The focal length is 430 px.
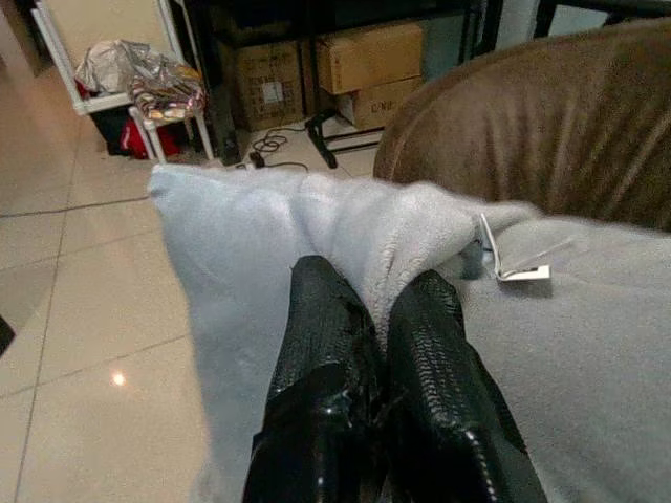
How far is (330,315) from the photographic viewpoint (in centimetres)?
6.8

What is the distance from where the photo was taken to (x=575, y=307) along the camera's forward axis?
95mm

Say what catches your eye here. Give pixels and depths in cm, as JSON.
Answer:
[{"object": "pale grey pillow", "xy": [344, 231], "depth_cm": 9.7}, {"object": "small white tag", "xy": [535, 275], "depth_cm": 9.7}]

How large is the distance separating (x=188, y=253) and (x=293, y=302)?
0.086 m

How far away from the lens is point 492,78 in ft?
2.165

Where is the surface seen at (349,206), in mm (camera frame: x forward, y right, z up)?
(107, 3, 10)

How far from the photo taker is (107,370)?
1.056 m

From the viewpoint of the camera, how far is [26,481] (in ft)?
2.836

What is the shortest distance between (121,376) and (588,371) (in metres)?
1.151

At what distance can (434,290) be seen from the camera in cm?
7.4

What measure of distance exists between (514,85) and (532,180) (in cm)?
14.9

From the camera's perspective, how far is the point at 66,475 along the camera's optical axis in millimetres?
866

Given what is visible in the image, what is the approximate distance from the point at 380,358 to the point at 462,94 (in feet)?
2.227

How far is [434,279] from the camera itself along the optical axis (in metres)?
0.078

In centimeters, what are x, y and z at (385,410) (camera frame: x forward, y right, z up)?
(6.4, 0.7, -2.5)

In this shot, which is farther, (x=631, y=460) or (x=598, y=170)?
(x=598, y=170)

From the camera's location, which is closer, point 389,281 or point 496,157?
point 389,281
